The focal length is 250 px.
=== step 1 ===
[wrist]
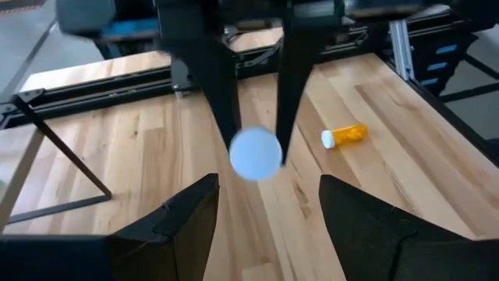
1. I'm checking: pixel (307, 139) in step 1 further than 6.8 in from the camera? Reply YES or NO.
YES.
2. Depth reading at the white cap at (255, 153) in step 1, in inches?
About 4.7 in.
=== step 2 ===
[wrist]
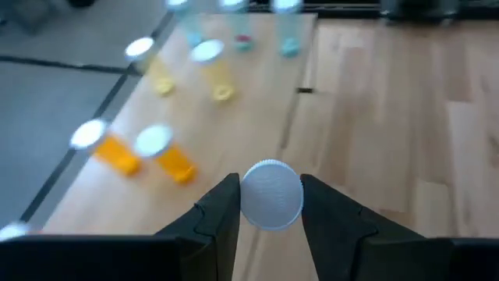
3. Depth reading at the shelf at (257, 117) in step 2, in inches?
About 9.9 in.
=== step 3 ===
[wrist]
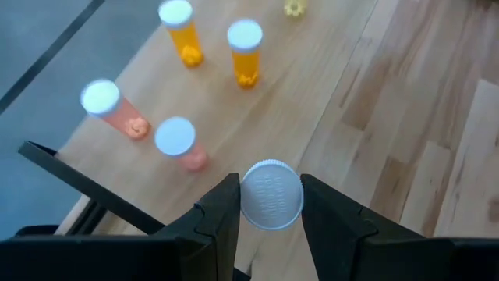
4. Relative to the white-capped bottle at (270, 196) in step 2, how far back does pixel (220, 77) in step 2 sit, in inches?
About 5.9 in.
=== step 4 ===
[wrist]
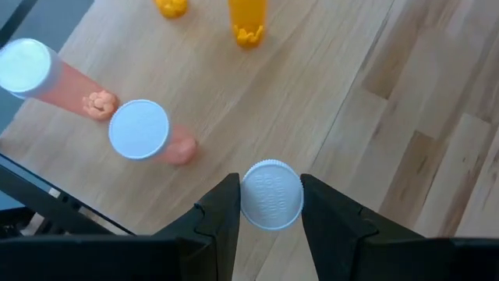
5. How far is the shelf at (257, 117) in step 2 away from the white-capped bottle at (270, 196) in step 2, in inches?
About 6.3 in.
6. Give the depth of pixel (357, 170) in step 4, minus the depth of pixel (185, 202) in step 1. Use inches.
9.0 in.
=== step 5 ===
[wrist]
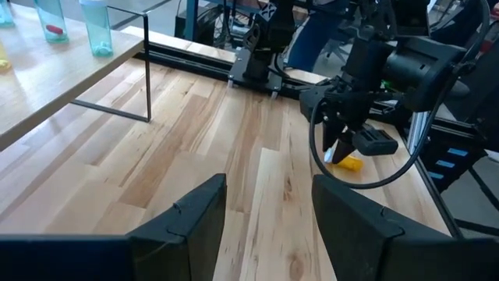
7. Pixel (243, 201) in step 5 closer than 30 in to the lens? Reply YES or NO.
YES.
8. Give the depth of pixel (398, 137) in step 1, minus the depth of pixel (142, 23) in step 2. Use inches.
-72.8 in.
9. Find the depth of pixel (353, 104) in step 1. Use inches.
About 16.9 in.
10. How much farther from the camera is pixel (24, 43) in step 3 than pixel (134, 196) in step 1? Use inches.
44.8 in.
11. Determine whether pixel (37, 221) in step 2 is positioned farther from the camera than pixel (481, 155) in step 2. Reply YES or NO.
YES.
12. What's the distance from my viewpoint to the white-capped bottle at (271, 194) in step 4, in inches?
About 3.8 in.
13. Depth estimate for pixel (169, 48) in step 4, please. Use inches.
About 6.9 in.
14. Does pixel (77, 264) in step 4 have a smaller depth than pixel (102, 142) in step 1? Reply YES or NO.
YES.
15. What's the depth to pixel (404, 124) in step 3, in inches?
About 14.9 in.
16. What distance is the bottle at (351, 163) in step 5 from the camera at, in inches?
About 17.4 in.
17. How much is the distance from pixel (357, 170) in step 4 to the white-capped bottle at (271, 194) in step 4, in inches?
About 9.5 in.
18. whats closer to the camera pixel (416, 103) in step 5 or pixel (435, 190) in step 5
Pixel (416, 103) in step 5.
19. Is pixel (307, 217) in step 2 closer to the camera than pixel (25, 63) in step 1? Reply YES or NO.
YES.
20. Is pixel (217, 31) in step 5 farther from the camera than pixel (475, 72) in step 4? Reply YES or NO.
YES.
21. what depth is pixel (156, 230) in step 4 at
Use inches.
About 6.3 in.
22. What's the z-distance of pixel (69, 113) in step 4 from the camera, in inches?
About 6.7 in.
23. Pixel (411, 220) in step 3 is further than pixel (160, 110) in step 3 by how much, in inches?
About 4.0 in.
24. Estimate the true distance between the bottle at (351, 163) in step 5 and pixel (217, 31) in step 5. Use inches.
About 82.7 in.
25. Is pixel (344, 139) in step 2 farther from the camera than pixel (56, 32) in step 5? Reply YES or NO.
YES.
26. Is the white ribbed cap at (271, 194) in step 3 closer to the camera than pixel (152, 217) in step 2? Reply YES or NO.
YES.
